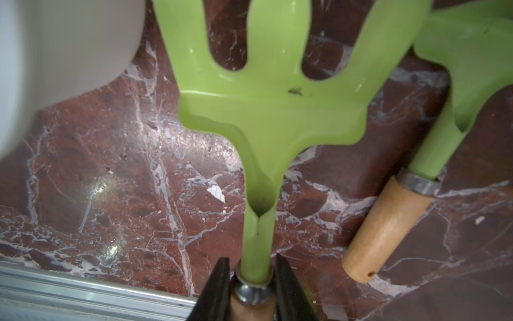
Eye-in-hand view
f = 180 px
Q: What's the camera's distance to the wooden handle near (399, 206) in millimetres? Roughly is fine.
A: 110 mm
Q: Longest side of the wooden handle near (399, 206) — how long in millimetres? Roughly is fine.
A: 76 mm
